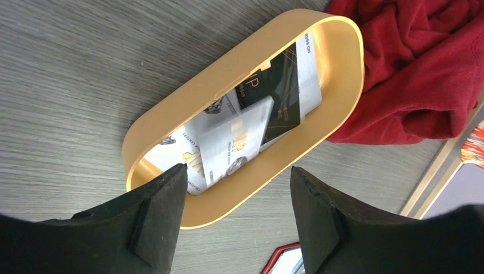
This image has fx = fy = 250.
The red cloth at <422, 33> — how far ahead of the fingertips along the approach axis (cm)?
8.1 cm
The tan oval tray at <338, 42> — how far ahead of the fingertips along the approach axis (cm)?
9.0 cm
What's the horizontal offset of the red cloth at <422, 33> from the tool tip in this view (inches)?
5.0 in right
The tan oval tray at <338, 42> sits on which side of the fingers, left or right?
Right
